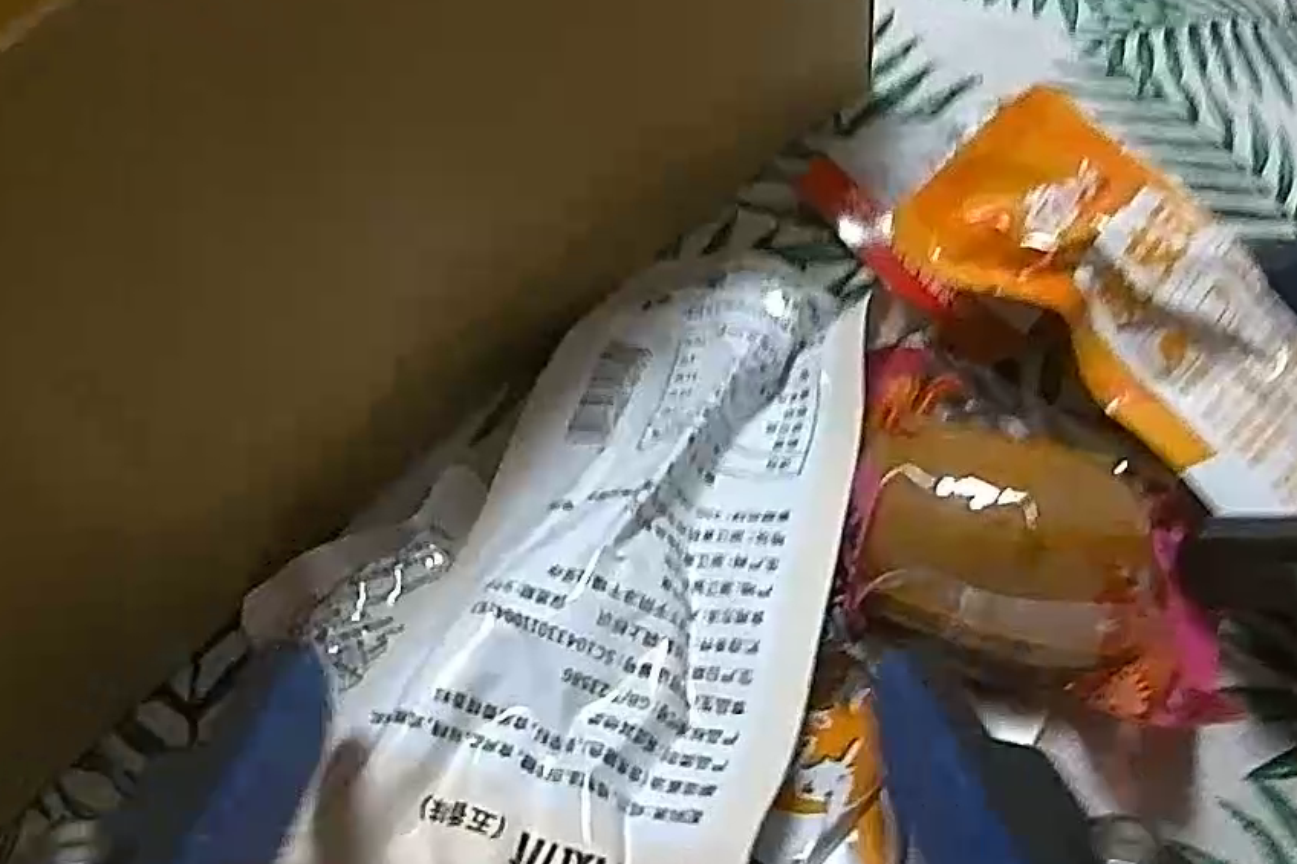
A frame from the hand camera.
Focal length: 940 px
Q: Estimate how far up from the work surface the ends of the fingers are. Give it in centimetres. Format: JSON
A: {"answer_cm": 3.7}
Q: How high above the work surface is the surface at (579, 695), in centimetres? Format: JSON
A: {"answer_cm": 3.1}
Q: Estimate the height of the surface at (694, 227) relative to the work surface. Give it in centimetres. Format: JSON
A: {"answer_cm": 0.0}
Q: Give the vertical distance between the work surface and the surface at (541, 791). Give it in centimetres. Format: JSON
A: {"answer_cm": 3.2}
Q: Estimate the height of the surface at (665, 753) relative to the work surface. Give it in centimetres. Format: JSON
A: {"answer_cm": 2.9}
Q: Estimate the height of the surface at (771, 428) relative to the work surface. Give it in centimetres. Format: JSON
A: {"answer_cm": 2.5}
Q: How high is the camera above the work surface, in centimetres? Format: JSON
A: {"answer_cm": 16.2}
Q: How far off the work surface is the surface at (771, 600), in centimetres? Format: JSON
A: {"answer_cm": 2.9}
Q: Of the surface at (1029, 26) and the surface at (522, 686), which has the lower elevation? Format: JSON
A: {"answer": "surface at (1029, 26)"}
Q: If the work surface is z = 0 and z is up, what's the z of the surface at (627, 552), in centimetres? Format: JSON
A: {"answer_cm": 2.9}
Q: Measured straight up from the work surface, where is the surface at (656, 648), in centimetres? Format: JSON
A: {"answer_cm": 2.8}
